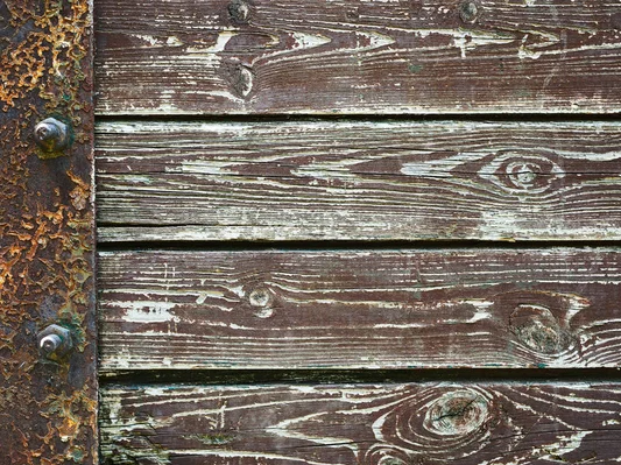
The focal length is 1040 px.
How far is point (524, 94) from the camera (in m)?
1.11
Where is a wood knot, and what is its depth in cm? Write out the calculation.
Pixel: (522, 171)
Edges: (479, 170), (563, 174)
Apparent size = √((563 − 479)² + (174 − 170)²) = 84 px
True size ≈ 9.0 cm
Depth = focal length × true size / apparent size = 1040 × 9.0 / 84 = 111.4 cm
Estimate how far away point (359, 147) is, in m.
1.11
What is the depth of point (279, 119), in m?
1.11
